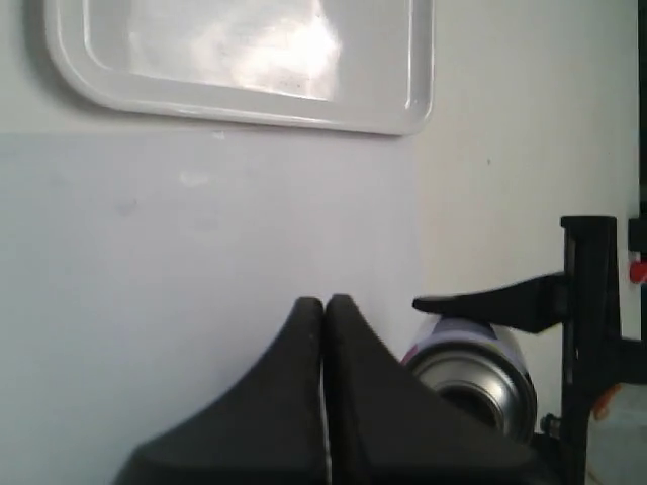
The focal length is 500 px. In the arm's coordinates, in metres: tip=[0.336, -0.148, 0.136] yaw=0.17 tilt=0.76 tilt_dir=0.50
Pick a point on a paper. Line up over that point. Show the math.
Paper: at (203, 223)
Spot straight below the gripper: (93, 252)
Offset right in the image: about 0.058 m
Offset up in the image: about 0.008 m
Image right, in the arm's axes = (cos(yaw), sin(yaw)) = (cos(0.17), sin(0.17)) = (0.986, 0.169)
Image up, in the arm's axes = (-sin(yaw), cos(yaw)) = (-0.169, 0.986)
Move = offset right * image right + offset up * image up = 0.058 * (0.986, 0.169) + 0.008 * (-0.169, 0.986) = (0.056, 0.018) m
New position = tip + move = (0.336, -0.148) + (0.056, 0.018) = (0.392, -0.130) m
Distance to move = sqrt(0.056^2 + 0.018^2) = 0.059 m
Already lined up (within 0.02 m)? 0.059 >= 0.02, so no
